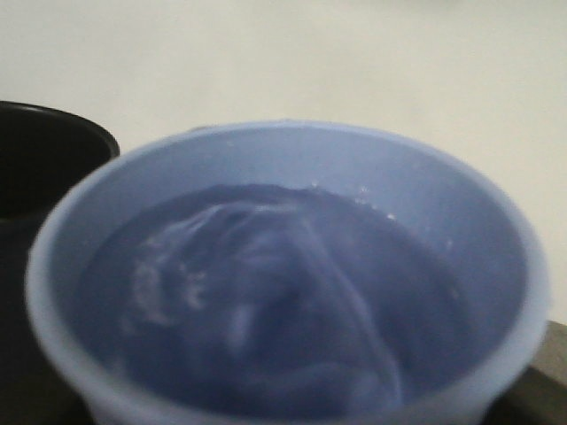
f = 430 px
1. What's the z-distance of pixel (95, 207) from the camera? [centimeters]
11.9 centimeters
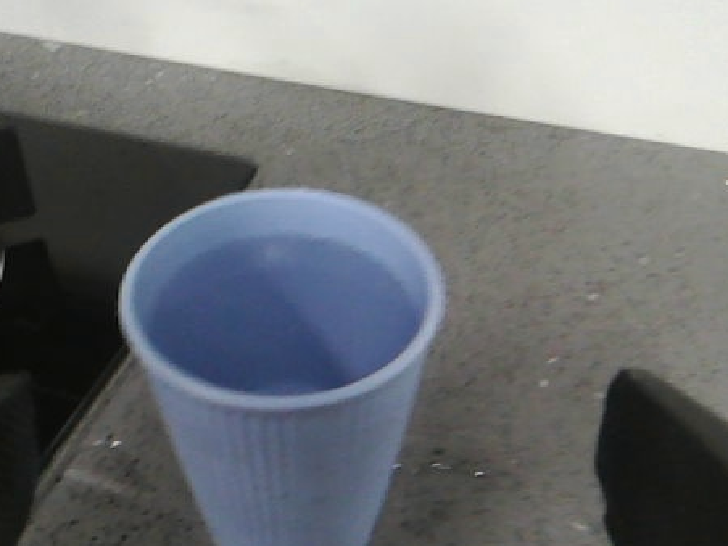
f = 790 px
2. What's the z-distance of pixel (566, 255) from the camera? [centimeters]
38.9 centimeters
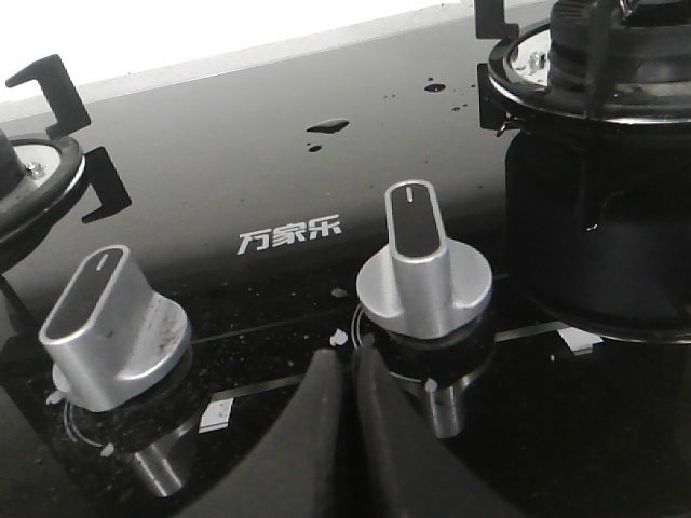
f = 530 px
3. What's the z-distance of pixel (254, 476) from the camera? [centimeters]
6.2 centimeters
